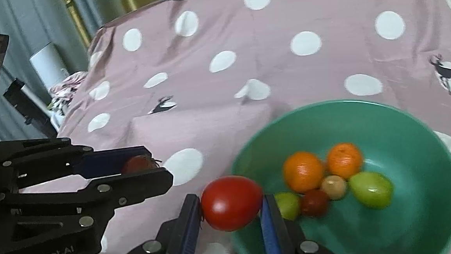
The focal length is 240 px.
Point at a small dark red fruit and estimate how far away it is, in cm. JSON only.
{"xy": [315, 203], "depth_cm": 22.1}
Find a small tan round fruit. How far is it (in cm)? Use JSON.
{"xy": [333, 187], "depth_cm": 22.9}
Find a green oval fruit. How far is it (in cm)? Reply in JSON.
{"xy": [370, 189], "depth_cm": 20.5}
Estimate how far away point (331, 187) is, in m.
0.230
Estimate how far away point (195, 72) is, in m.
0.578
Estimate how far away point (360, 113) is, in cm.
23.5
